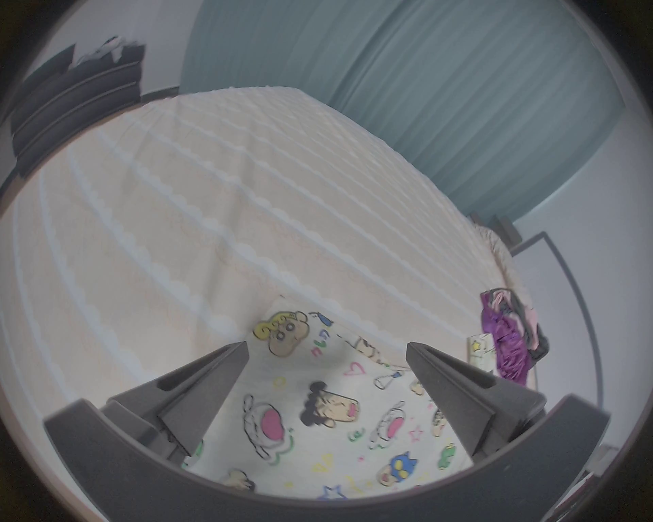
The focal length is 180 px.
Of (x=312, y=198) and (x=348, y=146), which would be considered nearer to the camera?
(x=312, y=198)

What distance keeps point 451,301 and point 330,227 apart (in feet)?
1.052

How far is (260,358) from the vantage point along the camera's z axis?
5.61 inches

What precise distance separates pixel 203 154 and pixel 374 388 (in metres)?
0.414

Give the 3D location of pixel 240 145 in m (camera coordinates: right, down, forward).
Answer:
(-0.162, -0.219, 0.279)

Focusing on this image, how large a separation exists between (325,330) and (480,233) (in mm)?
1426

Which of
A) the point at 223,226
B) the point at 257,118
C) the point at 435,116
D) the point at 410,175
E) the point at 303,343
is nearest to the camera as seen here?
the point at 303,343

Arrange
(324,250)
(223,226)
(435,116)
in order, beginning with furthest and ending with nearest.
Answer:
(435,116)
(324,250)
(223,226)

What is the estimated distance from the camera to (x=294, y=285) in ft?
0.644

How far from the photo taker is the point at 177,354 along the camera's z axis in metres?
0.109

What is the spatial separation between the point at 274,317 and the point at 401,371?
0.583ft

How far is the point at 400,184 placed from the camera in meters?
0.570

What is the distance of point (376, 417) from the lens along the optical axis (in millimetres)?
155

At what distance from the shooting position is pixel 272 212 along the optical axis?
0.773 feet

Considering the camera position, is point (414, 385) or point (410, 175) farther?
point (410, 175)

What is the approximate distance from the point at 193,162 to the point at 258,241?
0.179 m

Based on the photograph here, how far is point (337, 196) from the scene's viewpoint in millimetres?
328

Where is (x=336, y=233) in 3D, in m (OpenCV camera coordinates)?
(0.016, -0.042, 0.273)

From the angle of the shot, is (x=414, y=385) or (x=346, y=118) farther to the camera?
(x=346, y=118)

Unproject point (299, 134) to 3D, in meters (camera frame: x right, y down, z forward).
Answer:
(-0.072, -0.338, 0.411)

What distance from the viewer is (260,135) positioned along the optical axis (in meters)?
0.328

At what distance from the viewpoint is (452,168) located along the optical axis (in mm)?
1036

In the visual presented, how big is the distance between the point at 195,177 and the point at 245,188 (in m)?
0.075
